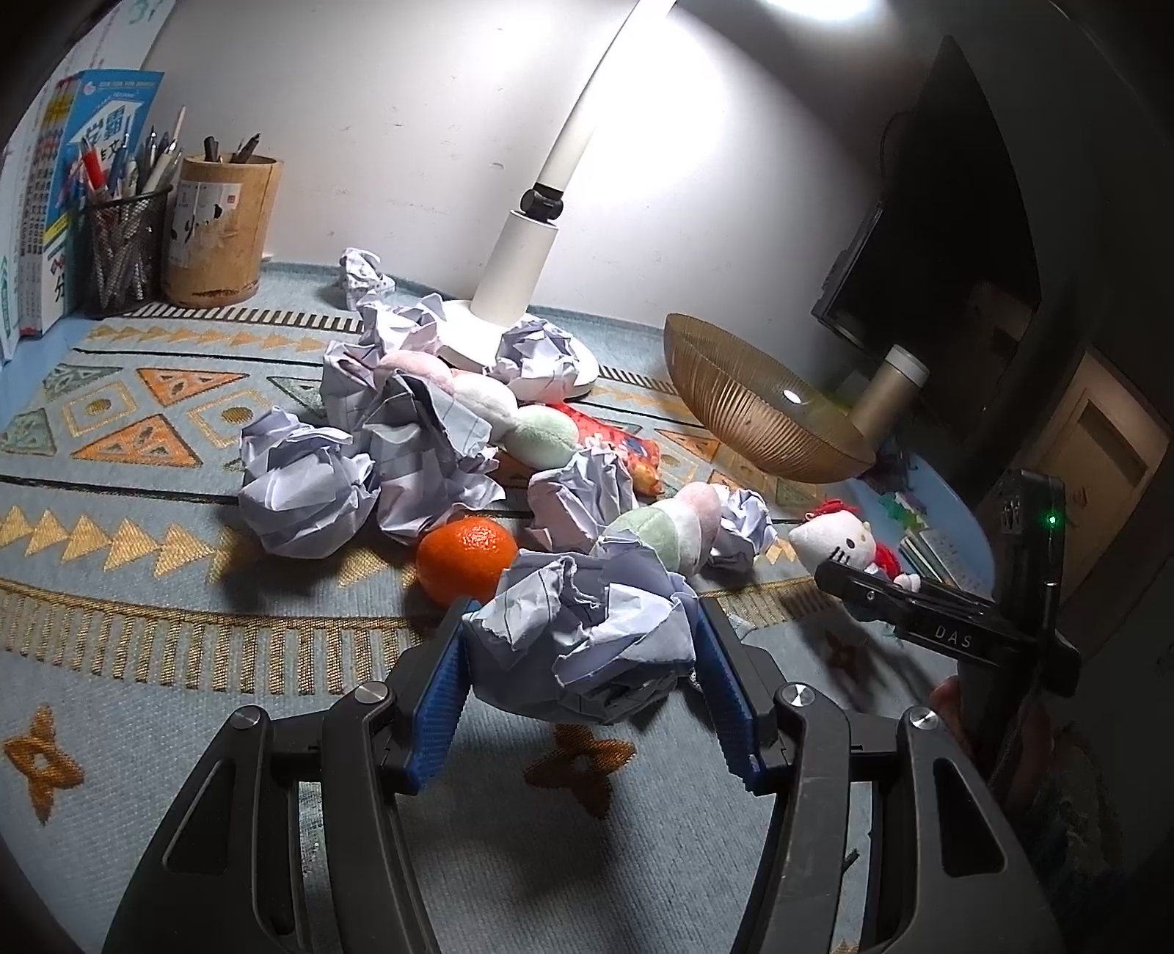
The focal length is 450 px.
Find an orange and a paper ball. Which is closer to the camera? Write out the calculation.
Orange: pixel (466, 558), depth ≈ 15.4 cm
Paper ball: pixel (587, 631), depth ≈ 8.5 cm
Comparison: 8.5 < 15.4
Closer to the camera: paper ball
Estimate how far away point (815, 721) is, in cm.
6.4
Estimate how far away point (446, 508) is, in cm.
17.3
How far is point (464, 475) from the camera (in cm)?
17.1
